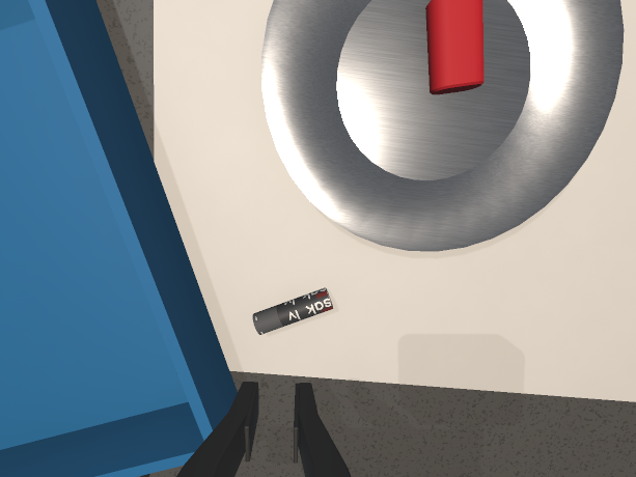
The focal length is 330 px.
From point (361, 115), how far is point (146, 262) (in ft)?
0.461

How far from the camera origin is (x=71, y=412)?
21.5cm

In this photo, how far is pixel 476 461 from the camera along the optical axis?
24.6cm

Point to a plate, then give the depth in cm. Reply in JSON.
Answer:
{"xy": [422, 142], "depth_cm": 19.7}

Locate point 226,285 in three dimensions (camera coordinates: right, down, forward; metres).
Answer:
(-0.060, 0.031, 0.209)

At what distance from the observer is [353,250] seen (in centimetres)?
21.0

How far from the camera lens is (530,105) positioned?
0.644 feet

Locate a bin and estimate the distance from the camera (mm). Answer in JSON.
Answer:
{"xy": [48, 257], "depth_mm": 195}

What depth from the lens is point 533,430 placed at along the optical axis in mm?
244

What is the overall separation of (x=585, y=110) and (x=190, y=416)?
0.295 metres

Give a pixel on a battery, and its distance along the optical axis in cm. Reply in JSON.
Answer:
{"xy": [293, 311], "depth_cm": 20.0}

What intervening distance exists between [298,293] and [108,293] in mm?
122

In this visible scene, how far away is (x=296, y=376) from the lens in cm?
22.4

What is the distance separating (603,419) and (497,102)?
0.238 meters

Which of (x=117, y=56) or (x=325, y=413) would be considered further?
(x=325, y=413)

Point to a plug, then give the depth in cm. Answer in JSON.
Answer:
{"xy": [454, 36], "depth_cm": 17.1}

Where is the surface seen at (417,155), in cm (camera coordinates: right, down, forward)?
(5.8, -4.9, 19.8)

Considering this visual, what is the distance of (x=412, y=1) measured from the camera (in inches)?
7.21

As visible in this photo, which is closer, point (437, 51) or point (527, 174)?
point (437, 51)

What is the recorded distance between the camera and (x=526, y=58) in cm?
19.3
